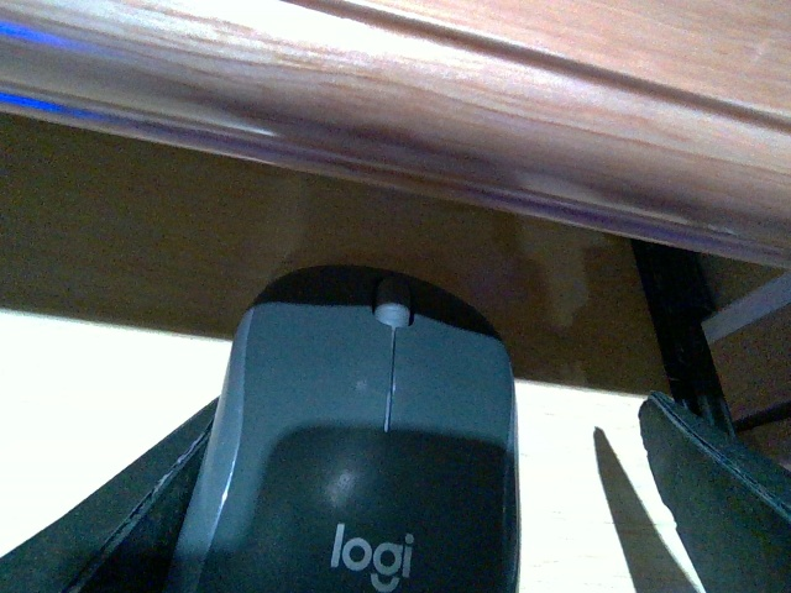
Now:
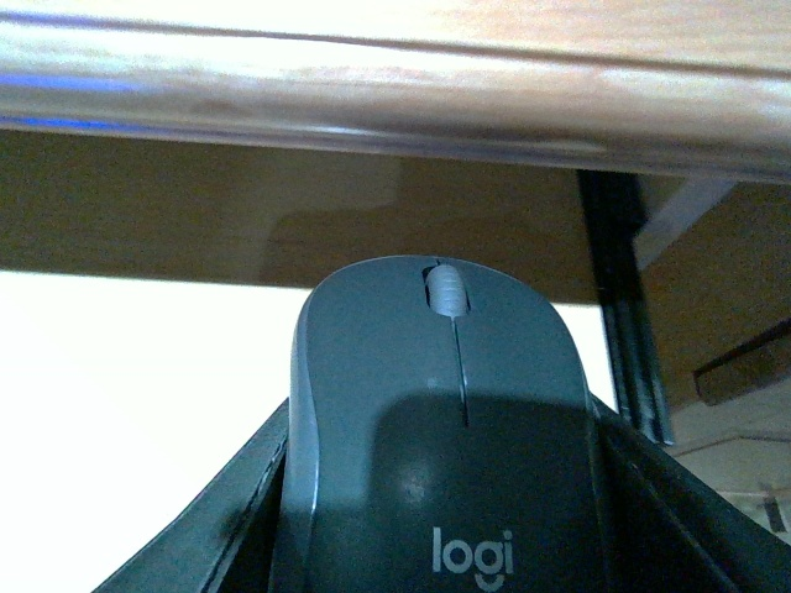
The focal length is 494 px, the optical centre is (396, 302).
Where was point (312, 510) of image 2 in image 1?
moved
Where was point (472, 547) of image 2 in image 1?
moved
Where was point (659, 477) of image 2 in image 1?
on the gripper
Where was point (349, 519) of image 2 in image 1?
moved
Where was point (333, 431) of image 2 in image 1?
moved
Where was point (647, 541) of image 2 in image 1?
on the gripper
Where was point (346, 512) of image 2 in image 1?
moved
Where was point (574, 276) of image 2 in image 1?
[642, 364]
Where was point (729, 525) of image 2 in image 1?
on the gripper
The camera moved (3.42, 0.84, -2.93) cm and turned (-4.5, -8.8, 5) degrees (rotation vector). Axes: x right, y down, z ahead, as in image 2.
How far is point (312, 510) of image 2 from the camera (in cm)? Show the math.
Same point in image 1: it moved, so can't triangulate
Depth by eye ≈ 7.0 cm
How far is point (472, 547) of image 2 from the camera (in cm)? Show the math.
Same point in image 1: it moved, so can't triangulate
Depth by eye ≈ 6.7 cm
